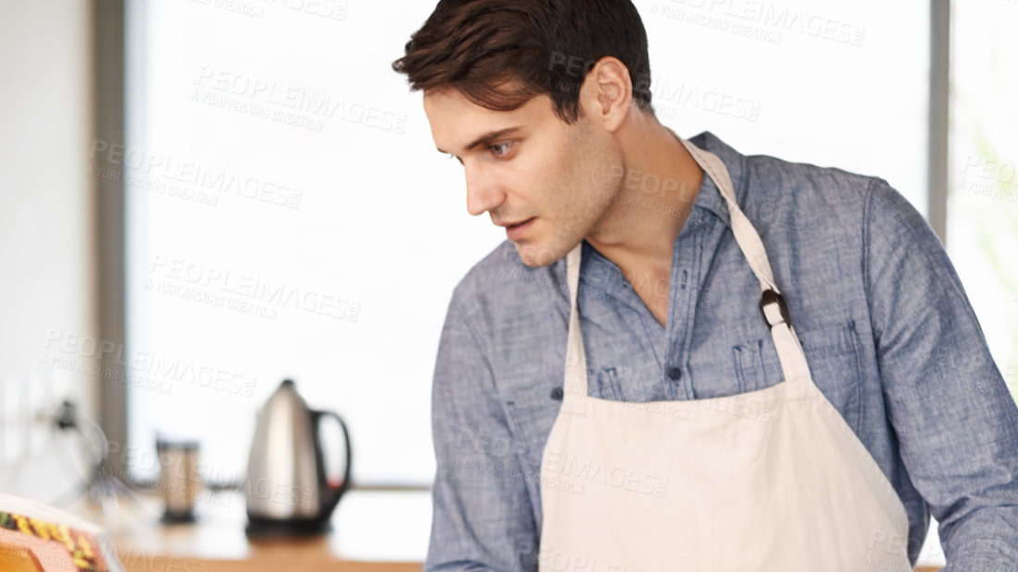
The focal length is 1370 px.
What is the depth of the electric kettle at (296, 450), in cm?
257.4
